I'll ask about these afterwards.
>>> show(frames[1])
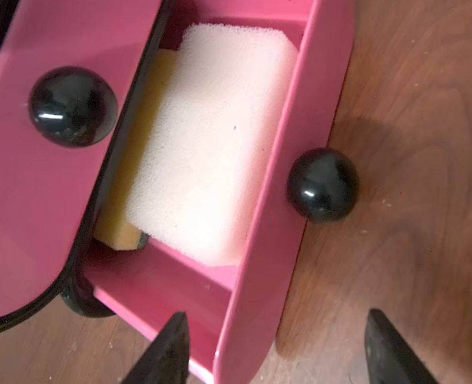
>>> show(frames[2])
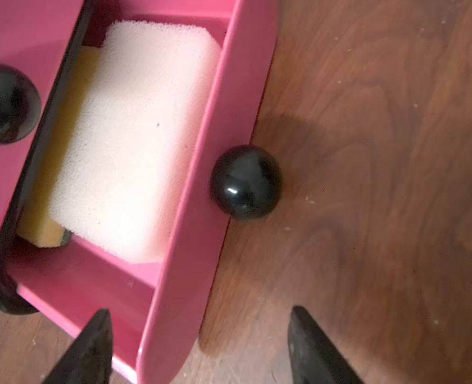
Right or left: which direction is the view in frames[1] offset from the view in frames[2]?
Left
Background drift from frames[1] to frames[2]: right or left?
Left
